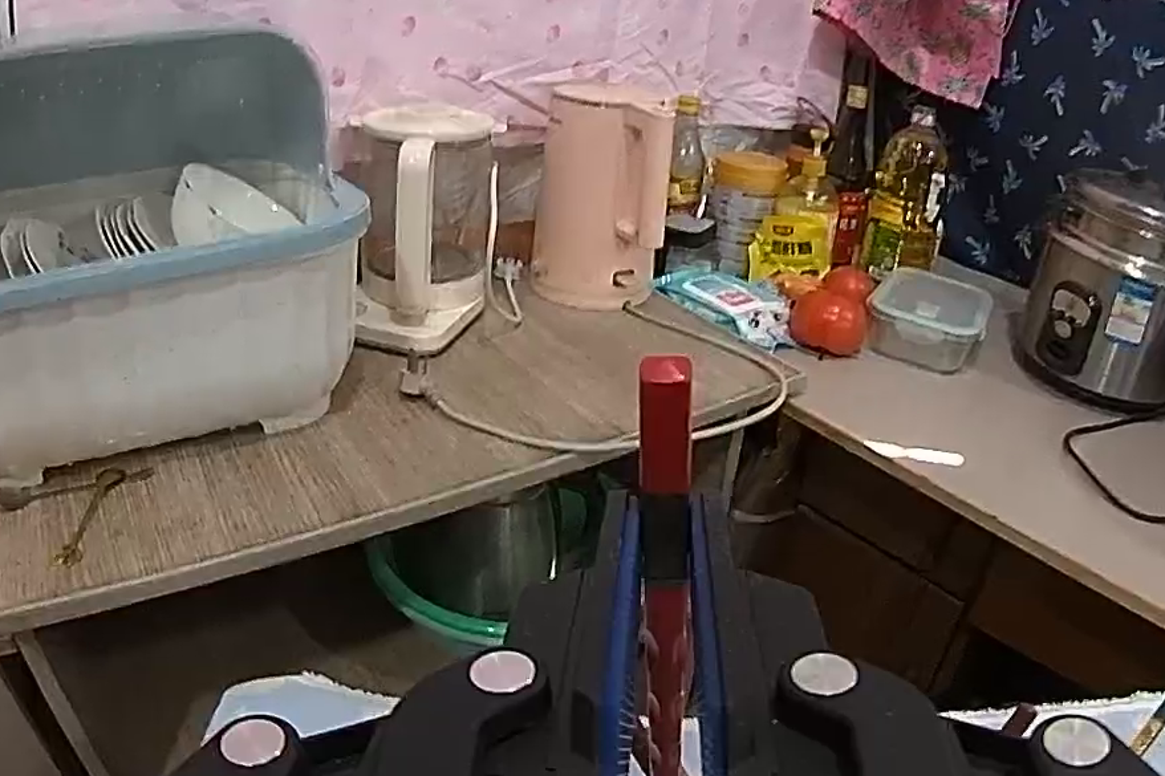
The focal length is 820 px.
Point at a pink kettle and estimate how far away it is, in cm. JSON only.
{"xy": [607, 143], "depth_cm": 88.2}
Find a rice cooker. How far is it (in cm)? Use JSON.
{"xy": [1129, 269], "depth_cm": 84.2}
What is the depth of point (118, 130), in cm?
62.5
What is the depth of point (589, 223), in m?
0.923
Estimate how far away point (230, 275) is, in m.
0.525
